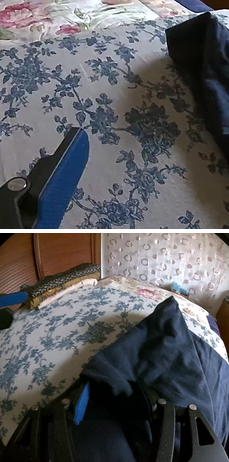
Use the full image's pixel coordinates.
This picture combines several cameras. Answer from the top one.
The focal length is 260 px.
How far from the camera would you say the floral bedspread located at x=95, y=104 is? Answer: 28.3 cm.
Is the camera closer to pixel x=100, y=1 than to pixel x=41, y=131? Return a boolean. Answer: False
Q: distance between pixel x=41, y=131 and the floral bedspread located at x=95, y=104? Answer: 6.6 cm.
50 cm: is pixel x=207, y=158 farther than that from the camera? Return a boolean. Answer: False
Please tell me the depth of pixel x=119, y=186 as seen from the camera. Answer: 21.6 cm.
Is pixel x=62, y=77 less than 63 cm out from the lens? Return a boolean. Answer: True
